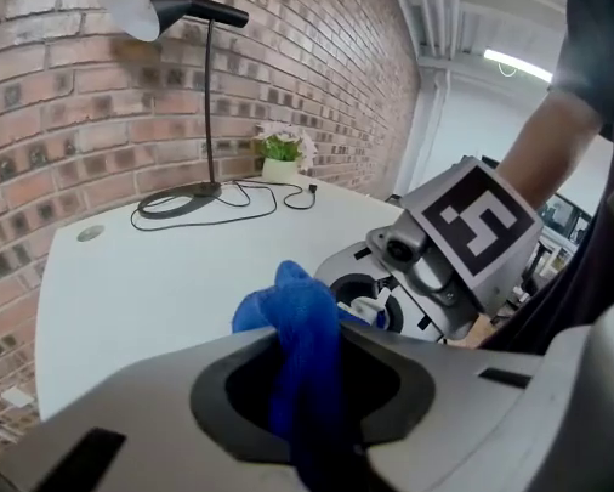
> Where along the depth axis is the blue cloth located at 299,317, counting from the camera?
Close to 3.7 in.
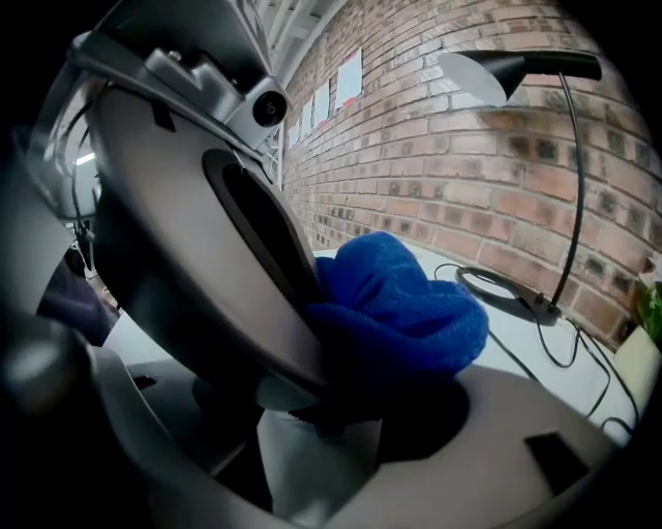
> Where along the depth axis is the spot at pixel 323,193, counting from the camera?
Close to 34.6 in.
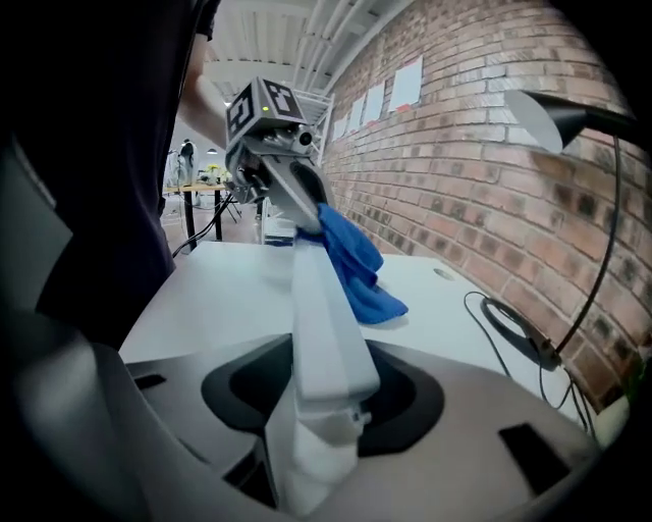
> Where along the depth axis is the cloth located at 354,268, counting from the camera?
Close to 6.3 in.
